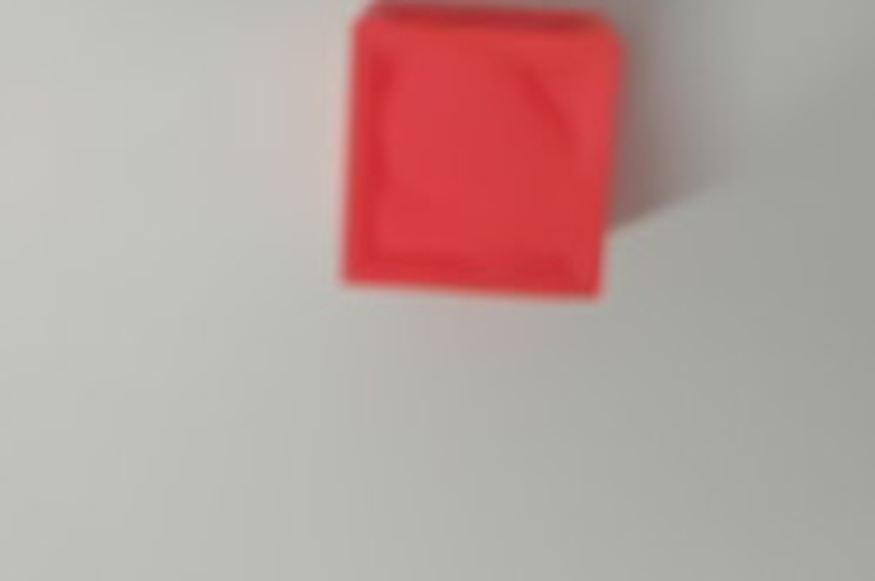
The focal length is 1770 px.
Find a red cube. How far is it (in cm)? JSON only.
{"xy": [481, 106], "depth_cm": 35.4}
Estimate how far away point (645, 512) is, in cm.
42.9
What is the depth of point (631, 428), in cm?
42.3
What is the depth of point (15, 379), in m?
0.42
